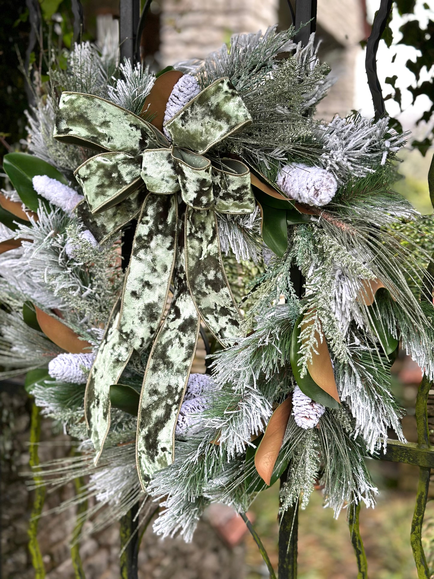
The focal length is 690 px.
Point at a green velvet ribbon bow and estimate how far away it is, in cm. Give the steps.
Position in the image: (161, 249)
Opposite edges: (143, 486), (189, 101)
Size in pixels = √((189 − 143)² + (486 − 101)²) = 388 px
Physical size ≈ 54.2 cm
Distance from the camera = focal length × physical size / size in pixels = 690 × 54.2 / 388 = 96.4 cm
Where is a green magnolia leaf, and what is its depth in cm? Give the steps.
Position in the image: (308, 379)
Opposite edges: (295, 323), (329, 407)
Size in pixels = √((329 − 295)² + (407 − 323)²) = 91 px
Physical size ≈ 11.8 cm
Distance from the camera = focal length × physical size / size in pixels = 690 × 11.8 / 91 = 89.5 cm
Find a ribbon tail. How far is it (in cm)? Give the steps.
Position in the image: (166, 378)
Opposite edges: (145, 487), (180, 223)
Size in pixels = √((180 − 145)² + (487 − 223)²) = 266 px
Physical size ≈ 37.8 cm
Distance from the camera = focal length × physical size / size in pixels = 690 × 37.8 / 266 = 98.1 cm
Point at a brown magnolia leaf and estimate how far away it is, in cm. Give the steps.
Position in the image: (272, 440)
Opposite edges: (261, 477), (288, 397)
Size in pixels = √((288 − 261)² + (477 − 397)²) = 84 px
Physical size ≈ 11.4 cm
Distance from the camera = focal length × physical size / size in pixels = 690 × 11.4 / 84 = 93.6 cm
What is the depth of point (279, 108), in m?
0.930
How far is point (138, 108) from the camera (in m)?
0.969
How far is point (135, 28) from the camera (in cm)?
110.4
